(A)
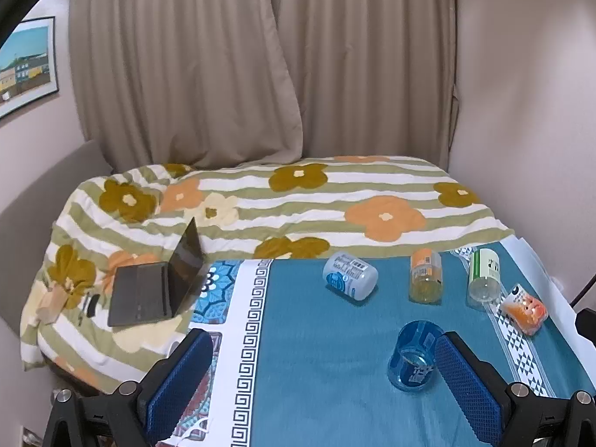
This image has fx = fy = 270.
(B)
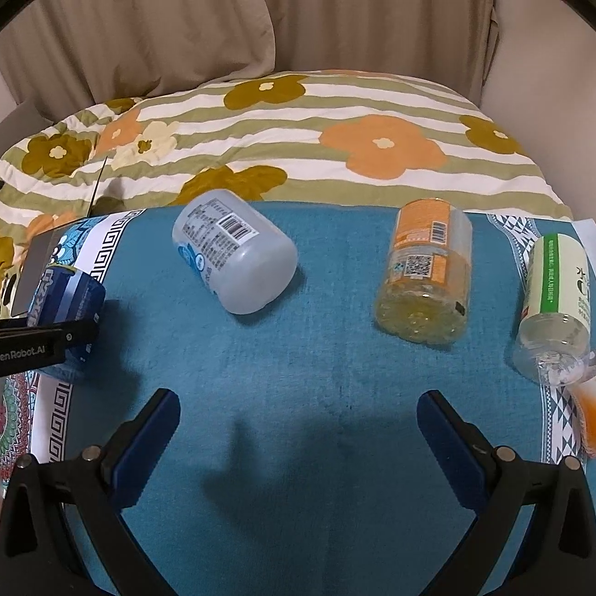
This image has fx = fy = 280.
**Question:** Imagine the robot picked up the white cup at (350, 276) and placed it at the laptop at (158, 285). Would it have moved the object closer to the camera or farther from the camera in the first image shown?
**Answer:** farther

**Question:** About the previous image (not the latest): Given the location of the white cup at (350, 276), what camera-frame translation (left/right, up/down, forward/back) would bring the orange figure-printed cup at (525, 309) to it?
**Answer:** 29 cm left, then 6 cm up, then 7 cm forward

